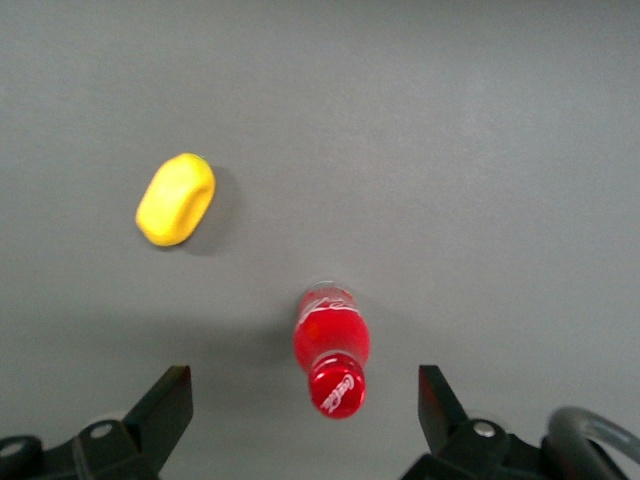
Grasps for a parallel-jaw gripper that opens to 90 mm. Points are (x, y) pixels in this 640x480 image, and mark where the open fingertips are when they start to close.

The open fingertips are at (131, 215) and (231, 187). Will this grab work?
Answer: Yes

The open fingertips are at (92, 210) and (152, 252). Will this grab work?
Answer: No

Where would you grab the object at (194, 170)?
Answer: [[149, 183], [211, 216]]

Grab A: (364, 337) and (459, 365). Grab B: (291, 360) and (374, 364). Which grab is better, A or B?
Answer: B

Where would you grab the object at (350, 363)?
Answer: [[286, 374], [379, 356]]

